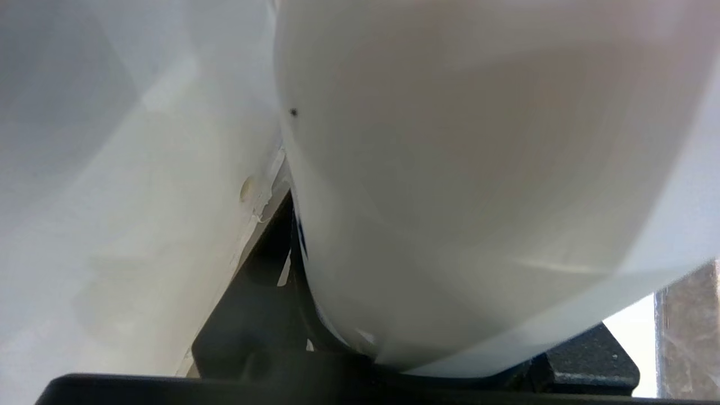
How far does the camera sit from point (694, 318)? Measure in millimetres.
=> ~268mm
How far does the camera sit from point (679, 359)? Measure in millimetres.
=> ~266mm
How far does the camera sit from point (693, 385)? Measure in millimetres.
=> ~254mm
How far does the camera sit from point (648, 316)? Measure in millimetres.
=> ~288mm
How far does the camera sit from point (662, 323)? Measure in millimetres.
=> ~283mm
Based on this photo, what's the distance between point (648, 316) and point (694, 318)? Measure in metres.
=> ~0.028m
